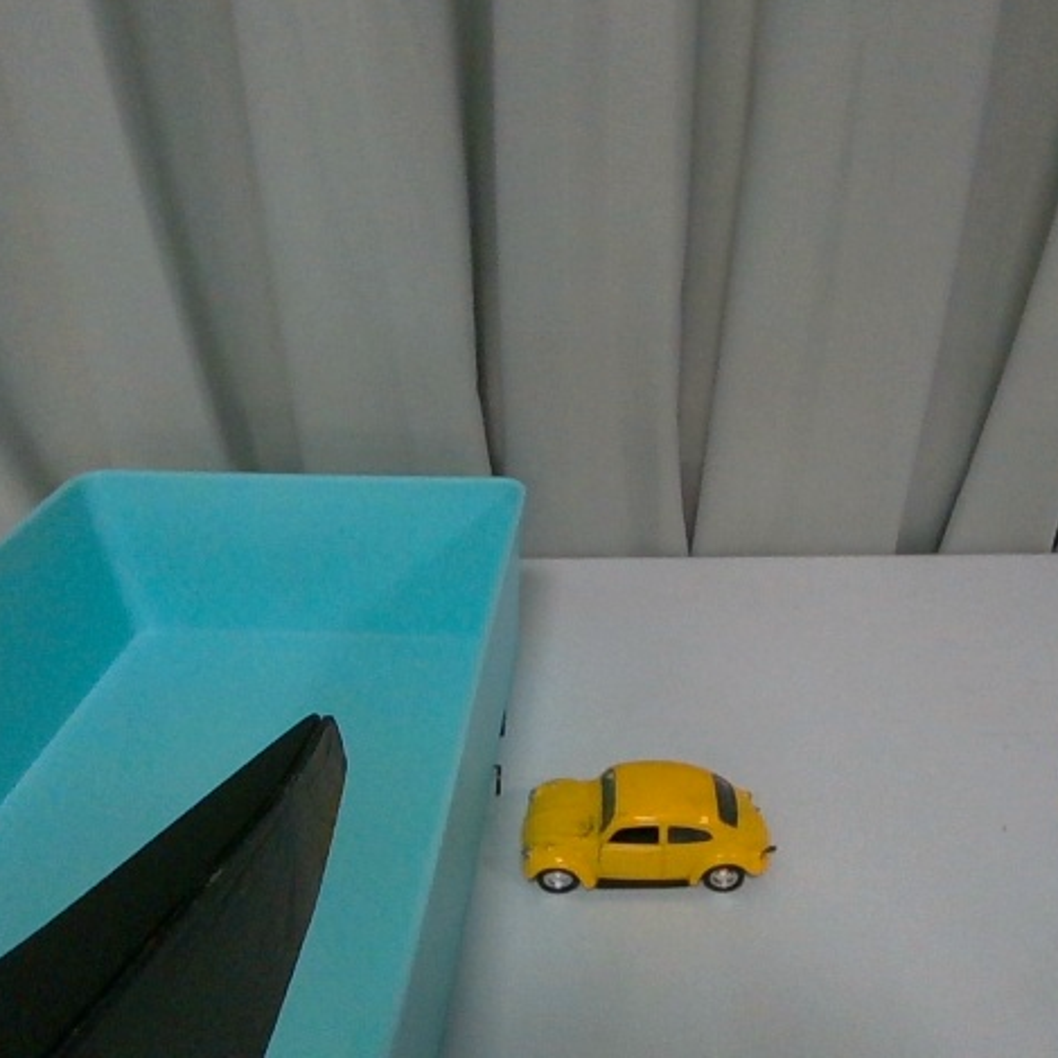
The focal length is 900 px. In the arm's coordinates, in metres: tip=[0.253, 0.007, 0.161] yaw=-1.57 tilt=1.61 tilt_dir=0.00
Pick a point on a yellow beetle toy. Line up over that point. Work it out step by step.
Yellow beetle toy: at (646, 826)
Spot straight below the gripper: below the picture
Gap right in the picture ≈ 0.012 m
Gap up in the picture ≈ 0.180 m
Picture right, in the arm's axes = (cos(yaw), sin(yaw)) = (cos(-1.57), sin(-1.57)) = (0.001, -1.000)
Picture up, in the arm's axes = (-sin(yaw), cos(yaw)) = (1.000, 0.001)
Move = gap right × picture right + gap up × picture up = 0.012 × (0.001, -1.000) + 0.180 × (1.000, 0.001) = (0.180, -0.012) m
Goal = tip + move = (0.253, 0.007) + (0.180, -0.012) = (0.433, -0.005) m
Length of the move = √(0.180² + (-0.012)²) = 0.180 m
Lined up to begin with (within 0.02 m)? 0.180 ≥ 0.02, so no
